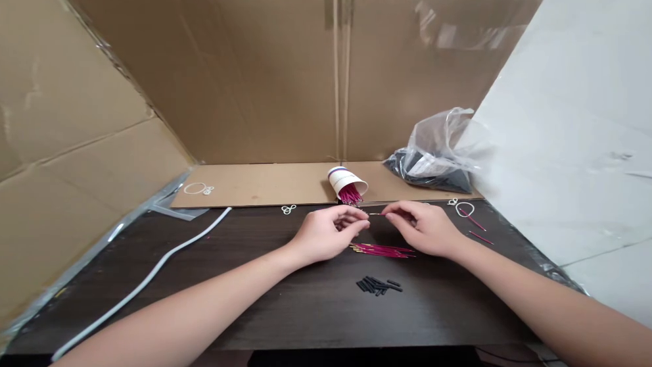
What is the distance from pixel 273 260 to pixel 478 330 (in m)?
0.303

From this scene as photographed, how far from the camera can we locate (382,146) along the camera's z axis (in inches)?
22.47

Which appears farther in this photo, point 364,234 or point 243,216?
point 243,216

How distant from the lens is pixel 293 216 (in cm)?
44.6

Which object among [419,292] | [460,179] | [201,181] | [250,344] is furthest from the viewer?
[201,181]

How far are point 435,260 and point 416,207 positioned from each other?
133 mm

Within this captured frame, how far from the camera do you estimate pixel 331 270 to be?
1.060ft

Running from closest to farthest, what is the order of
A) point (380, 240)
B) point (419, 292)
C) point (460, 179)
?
point (419, 292), point (380, 240), point (460, 179)

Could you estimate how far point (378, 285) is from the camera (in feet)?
0.970

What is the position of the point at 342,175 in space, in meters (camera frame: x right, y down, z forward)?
(0.038, -0.022, 0.458)

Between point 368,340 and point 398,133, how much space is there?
0.547 metres

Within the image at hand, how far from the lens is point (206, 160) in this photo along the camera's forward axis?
1.997 feet

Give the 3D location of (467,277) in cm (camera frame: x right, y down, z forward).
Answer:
(23.0, 20.1, 29.9)

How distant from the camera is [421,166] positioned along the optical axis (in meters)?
0.426

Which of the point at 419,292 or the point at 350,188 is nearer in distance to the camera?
the point at 419,292

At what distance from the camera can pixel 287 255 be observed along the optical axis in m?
0.281

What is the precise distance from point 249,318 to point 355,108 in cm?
53.5

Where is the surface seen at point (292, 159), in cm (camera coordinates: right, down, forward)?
(-8.9, -8.3, 59.8)

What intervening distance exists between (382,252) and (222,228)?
12.56 inches

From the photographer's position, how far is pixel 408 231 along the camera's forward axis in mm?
307

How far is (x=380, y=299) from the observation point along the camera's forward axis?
0.910 ft

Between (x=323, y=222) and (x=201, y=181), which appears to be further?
(x=201, y=181)

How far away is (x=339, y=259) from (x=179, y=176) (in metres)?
0.490
